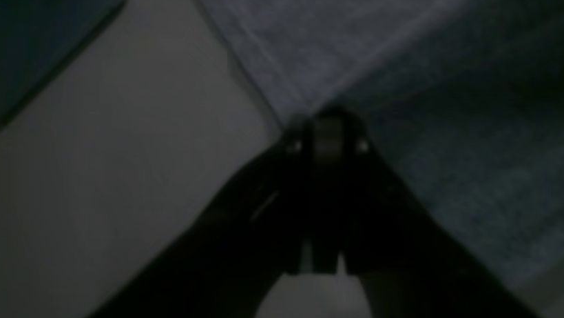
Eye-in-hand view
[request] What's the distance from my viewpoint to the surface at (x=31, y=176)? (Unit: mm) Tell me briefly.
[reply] The surface at (x=31, y=176) lies at roughly 409 millimeters from the camera.
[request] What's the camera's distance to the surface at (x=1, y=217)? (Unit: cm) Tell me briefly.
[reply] The surface at (x=1, y=217) is at a depth of 42.5 centimeters.
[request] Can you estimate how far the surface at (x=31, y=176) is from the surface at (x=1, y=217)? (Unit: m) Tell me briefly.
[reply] Measured in 3D, the distance from the surface at (x=1, y=217) to the surface at (x=31, y=176) is 0.061 meters.
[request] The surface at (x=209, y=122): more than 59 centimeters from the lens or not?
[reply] no
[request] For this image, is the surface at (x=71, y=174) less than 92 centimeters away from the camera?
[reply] yes
